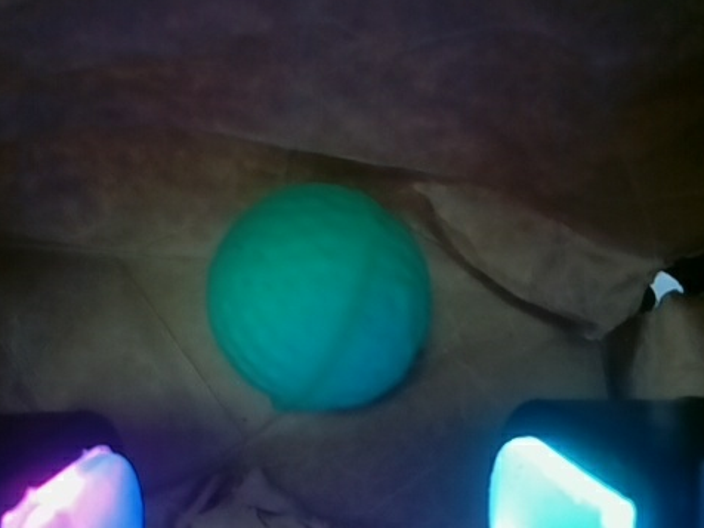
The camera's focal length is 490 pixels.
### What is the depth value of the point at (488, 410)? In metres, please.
0.098

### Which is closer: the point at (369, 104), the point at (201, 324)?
point at (369, 104)

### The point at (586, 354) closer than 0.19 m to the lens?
Yep.

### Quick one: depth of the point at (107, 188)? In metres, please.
0.094

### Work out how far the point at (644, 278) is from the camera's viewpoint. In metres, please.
0.090

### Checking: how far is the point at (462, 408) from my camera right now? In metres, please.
0.097

